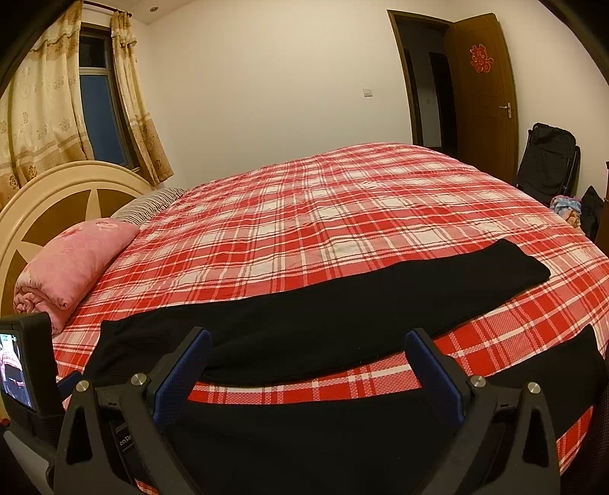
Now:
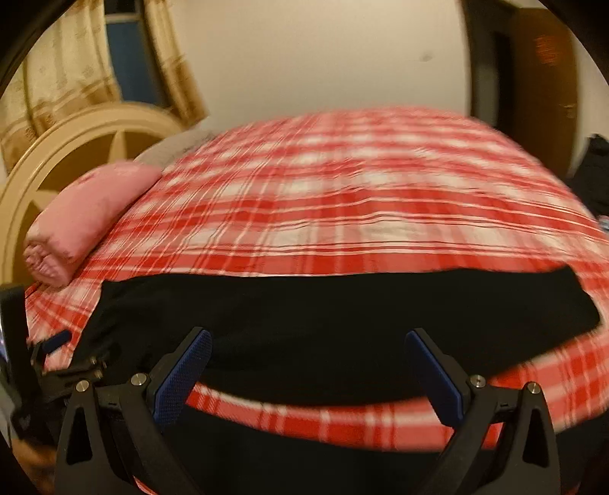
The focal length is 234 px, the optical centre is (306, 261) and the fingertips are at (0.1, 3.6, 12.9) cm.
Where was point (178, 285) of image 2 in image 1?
[177, 315]
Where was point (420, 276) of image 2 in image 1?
[370, 275]
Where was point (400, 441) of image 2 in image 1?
[381, 390]
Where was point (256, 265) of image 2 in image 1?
[240, 291]
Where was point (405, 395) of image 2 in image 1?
[379, 357]
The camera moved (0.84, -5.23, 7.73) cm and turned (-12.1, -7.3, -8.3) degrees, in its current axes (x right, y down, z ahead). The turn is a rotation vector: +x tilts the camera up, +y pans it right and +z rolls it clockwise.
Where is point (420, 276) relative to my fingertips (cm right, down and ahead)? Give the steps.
In image 1: (370, 275)
Lens distortion: small
Without the rotation = (370, 275) rotated by (12.1, 7.3, 8.3) degrees = (405, 237)
Disparity in y = 237 - 276 = -39 px
Pixels from centre = 237 - 261 = -24 px
Depth = (focal length · move down - pixels from centre · move ahead) / disparity = (234 · (-5.23) - (-24) · 7.73) / (-39) = (-1223.82 - (-185.52)) / (-39) = -1038.3 / (-39) = 26.6 cm
Right of the camera ≈ 14.0 cm
Down from the camera ≈ 1.8 cm
From the fingertips = (right, down, depth) - fingertips = (14.0, 1.8, 26.6) - (0.1, 3.6, 12.9) = (13.9, -1.8, 13.7) cm
Would closing now pinch that exact spot? no
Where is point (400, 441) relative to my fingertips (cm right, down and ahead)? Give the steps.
In image 1: (381, 390)
Lens distortion: too large to triangulate
Depth by eye ≈ 14.2 cm
Right of the camera ≈ 7.9 cm
Down from the camera ≈ 15.1 cm
From the fingertips = (right, down, depth) - fingertips = (7.9, 15.1, 14.2) - (0.1, 3.6, 12.9) = (7.8, 11.5, 1.3) cm
Would closing now pinch that exact spot? no
